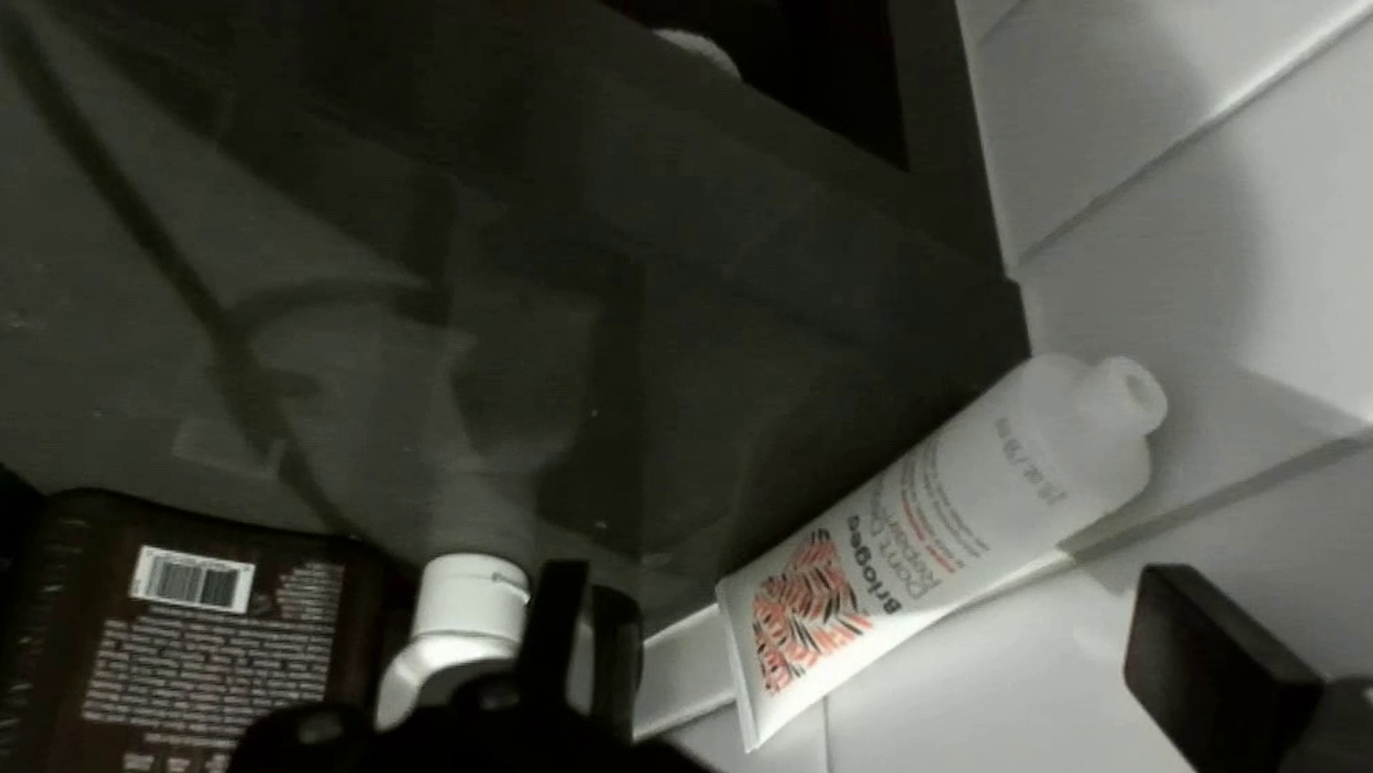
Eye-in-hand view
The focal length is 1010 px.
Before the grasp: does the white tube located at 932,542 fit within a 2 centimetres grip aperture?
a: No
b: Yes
a
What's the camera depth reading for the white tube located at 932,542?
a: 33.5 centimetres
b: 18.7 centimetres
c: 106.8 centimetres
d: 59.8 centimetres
b
